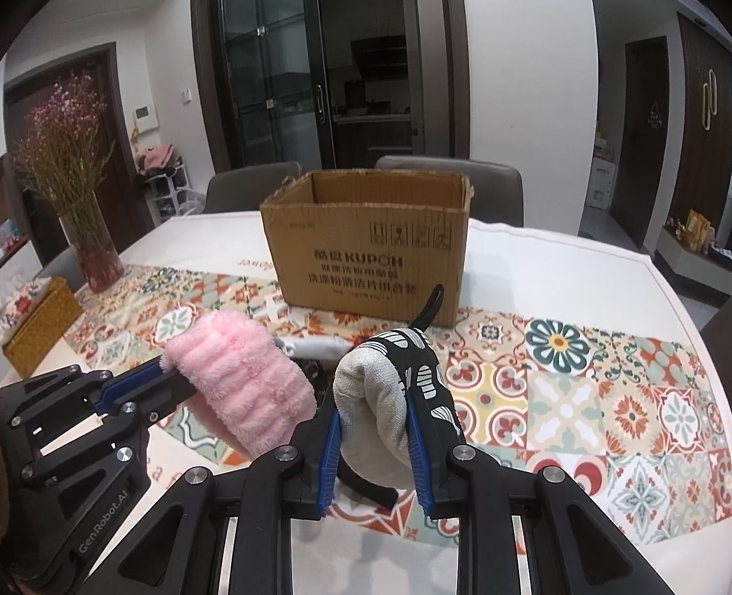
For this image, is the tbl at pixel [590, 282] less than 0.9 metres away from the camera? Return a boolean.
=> True
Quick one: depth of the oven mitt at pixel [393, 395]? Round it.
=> 0.09 metres.
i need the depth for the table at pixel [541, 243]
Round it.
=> 0.51 metres.
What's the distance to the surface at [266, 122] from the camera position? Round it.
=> 1.52 metres.
